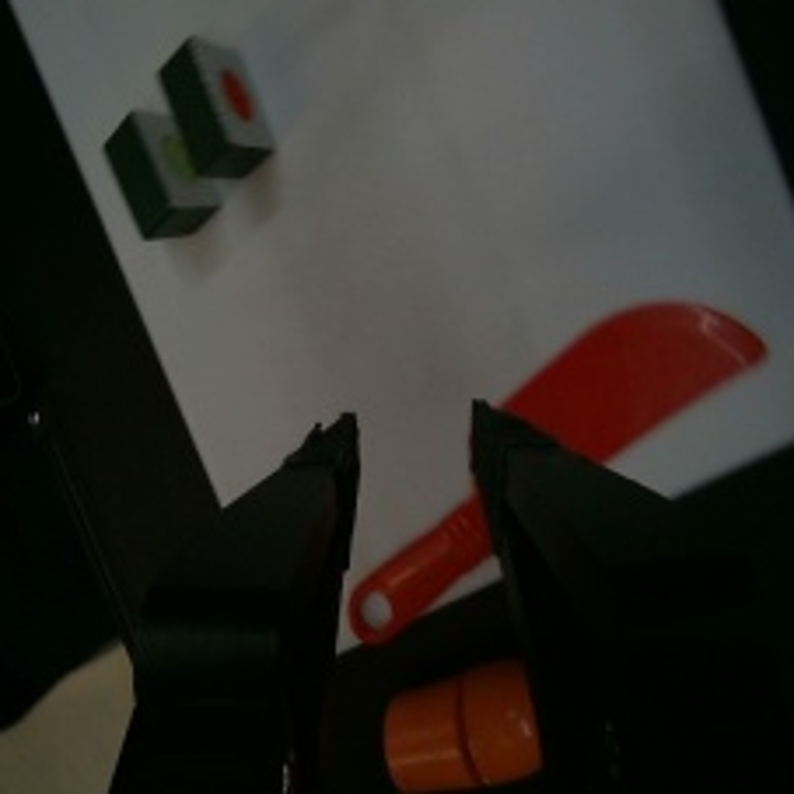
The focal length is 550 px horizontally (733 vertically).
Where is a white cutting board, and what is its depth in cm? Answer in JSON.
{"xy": [498, 138], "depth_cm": 23.0}
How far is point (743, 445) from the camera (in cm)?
22.6
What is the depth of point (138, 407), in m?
0.294
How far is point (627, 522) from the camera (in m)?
0.084
